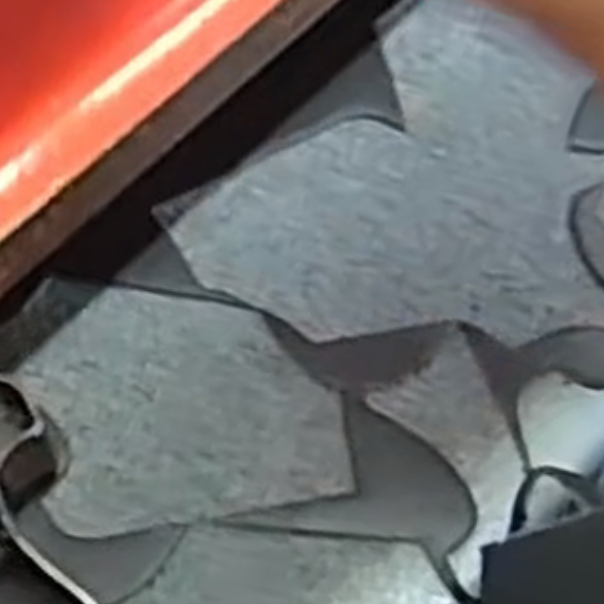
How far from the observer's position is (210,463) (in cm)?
51.0

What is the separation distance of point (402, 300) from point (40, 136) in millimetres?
140

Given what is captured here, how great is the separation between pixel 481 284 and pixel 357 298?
4.7cm

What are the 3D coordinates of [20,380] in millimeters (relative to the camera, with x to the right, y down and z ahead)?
(-99, 28, 530)

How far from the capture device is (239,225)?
1.859ft

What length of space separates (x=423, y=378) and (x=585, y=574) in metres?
0.10

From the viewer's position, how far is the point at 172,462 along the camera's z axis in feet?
1.68

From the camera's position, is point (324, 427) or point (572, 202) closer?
point (324, 427)

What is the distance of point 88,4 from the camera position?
49.4cm

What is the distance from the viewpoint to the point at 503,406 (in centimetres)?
51.1

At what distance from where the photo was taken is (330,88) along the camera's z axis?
2.010ft

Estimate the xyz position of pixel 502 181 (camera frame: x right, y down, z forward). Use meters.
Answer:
(0.078, -0.047, 0.572)

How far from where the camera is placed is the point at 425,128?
589 millimetres

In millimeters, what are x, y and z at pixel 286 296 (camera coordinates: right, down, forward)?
(-5, -2, 546)

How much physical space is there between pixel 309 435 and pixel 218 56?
136mm

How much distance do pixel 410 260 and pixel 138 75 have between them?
0.12 m

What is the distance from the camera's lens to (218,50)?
52.7cm

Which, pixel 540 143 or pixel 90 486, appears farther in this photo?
pixel 540 143

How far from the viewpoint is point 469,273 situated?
1.808 ft

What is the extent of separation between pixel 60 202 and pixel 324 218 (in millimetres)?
113

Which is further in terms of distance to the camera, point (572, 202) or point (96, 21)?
point (572, 202)
